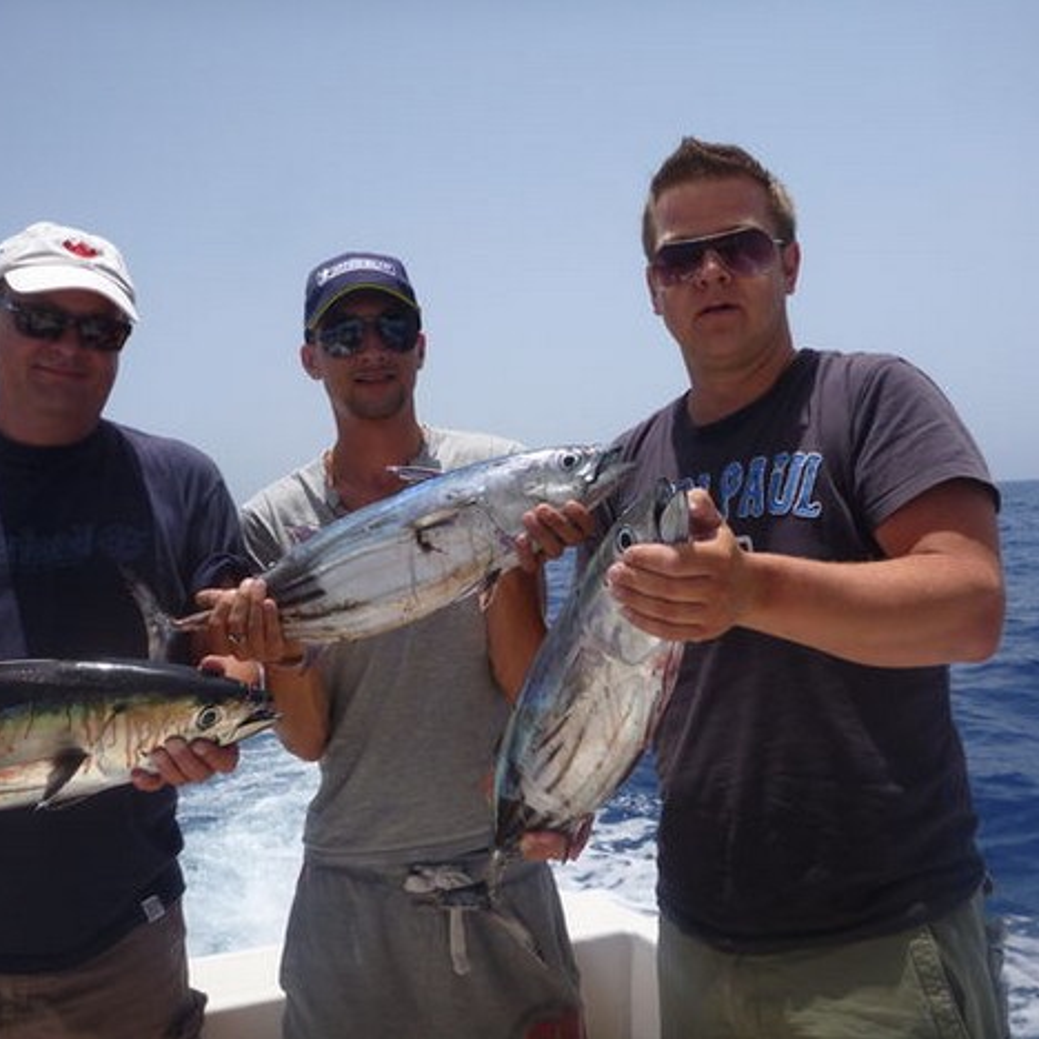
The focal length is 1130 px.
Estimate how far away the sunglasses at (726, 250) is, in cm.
132.4
